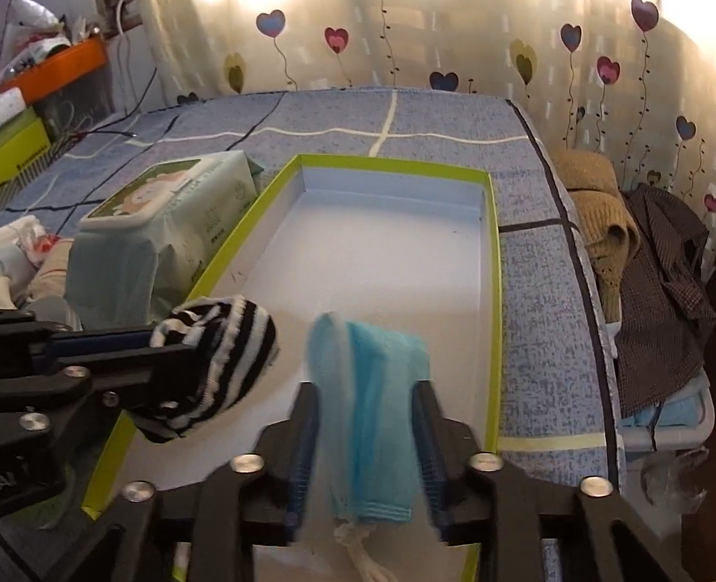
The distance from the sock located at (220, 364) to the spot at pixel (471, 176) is 8.6 inches.
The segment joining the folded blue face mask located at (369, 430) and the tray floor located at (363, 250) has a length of 5.5 inches.
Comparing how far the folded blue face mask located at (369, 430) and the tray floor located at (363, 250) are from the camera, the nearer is the folded blue face mask.
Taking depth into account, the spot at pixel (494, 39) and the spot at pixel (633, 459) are 29.2 inches apart.
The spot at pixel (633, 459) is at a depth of 18.3 inches.
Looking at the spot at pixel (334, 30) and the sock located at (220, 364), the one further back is the spot at pixel (334, 30).
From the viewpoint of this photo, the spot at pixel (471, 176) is 10.0 inches away.
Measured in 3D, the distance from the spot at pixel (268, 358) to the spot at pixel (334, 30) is 22.8 inches.
